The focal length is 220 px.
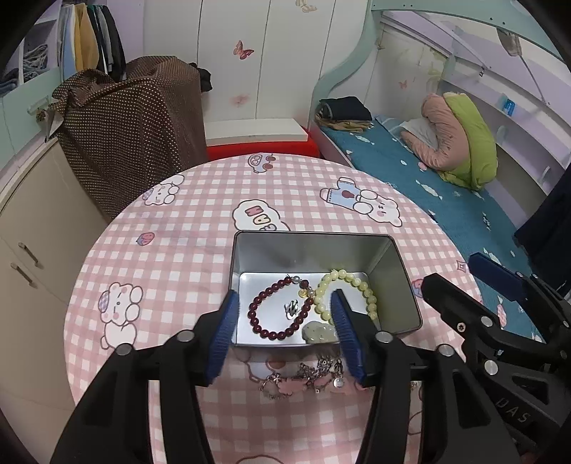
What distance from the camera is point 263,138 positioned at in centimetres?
118.7

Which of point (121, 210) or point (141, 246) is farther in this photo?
point (121, 210)

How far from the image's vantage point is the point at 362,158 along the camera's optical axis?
1037 mm

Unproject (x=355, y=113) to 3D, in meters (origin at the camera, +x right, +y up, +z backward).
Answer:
(0.435, 0.802, -1.194)

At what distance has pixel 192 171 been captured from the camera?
34.3 centimetres

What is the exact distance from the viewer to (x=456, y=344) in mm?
186

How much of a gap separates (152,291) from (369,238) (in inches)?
8.99

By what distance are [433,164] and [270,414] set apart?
143.8cm

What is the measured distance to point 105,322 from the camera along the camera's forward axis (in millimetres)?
165

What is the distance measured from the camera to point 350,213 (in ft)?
1.024

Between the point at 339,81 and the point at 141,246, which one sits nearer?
the point at 141,246

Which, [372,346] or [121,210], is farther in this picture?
[121,210]

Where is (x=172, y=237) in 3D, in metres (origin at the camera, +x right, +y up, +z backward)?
(-0.143, 0.002, -0.250)

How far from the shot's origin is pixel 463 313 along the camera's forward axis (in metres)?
0.079

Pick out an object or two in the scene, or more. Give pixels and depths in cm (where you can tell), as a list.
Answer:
- loose jewelry (303, 377): 16.7 cm
- pink checked desk (171, 228): 26.0 cm
- pale yellow-green bracelet (344, 289)
- metal tin (313, 238): 19.0 cm
- dark red bracelet (278, 309)
- pale green pendant (317, 330): 19.5 cm

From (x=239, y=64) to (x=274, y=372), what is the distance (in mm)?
1500

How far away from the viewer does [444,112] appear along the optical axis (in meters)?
0.947

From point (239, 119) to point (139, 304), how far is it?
1.459 meters
